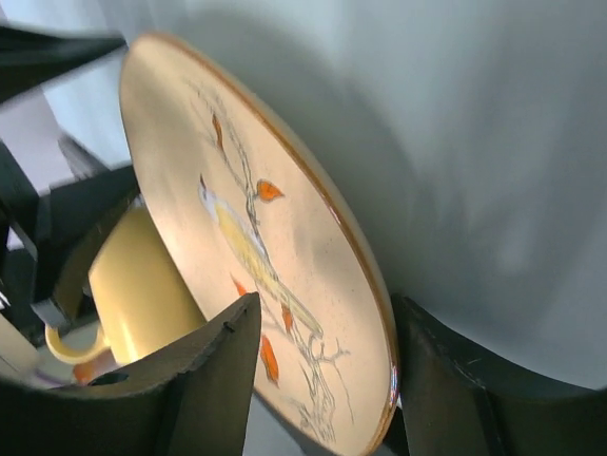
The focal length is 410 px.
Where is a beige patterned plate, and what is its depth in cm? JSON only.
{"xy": [252, 219], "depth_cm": 16.1}
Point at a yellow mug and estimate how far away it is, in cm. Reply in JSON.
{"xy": [147, 306], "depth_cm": 26.1}
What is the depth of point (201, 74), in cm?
12.9
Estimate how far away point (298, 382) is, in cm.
19.5
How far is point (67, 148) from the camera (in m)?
0.570
